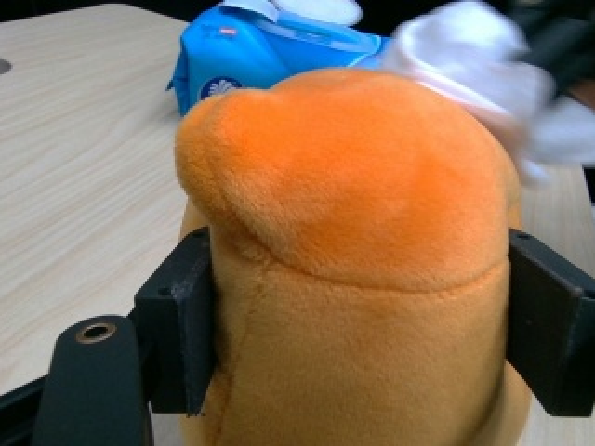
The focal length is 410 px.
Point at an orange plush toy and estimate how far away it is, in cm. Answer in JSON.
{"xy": [350, 183], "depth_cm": 6.8}
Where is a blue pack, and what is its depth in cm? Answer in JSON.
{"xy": [246, 47], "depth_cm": 28.9}
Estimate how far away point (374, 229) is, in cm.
6.8
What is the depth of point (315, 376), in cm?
6.9
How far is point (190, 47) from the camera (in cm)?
28.4
